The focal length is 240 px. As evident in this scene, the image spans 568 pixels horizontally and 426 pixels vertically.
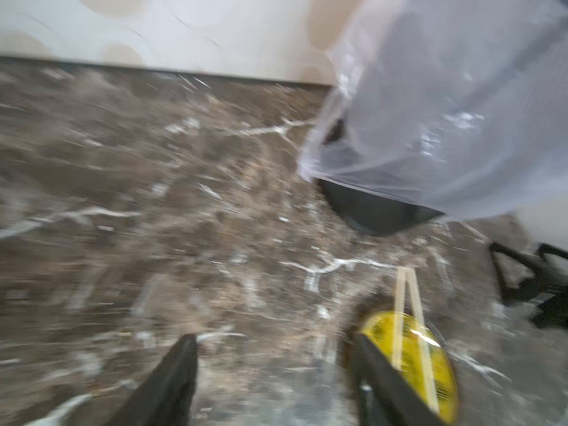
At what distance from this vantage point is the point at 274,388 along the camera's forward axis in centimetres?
24.5

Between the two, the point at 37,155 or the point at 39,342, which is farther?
the point at 37,155

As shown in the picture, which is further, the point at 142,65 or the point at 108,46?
the point at 142,65

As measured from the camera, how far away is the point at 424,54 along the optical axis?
0.176 meters

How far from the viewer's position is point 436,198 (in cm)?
24.0

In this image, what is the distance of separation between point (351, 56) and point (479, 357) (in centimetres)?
41.6

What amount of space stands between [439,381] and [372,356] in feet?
1.041

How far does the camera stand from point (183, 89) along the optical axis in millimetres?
354

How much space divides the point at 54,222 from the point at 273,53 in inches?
15.70

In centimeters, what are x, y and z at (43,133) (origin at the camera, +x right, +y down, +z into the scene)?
(-27.6, -8.5, 25.9)

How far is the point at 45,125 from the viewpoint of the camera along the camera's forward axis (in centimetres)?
26.3

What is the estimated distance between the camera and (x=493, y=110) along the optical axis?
0.566ft

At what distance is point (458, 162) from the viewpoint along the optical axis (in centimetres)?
20.5

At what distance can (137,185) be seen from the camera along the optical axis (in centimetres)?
27.5

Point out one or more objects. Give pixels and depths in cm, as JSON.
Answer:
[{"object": "bare marble tabletop", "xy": [121, 221], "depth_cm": 25.3}]

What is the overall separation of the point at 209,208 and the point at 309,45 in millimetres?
343

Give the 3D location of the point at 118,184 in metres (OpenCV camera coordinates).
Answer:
(-0.192, -0.031, 0.267)

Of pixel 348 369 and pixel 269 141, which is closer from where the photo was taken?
pixel 348 369
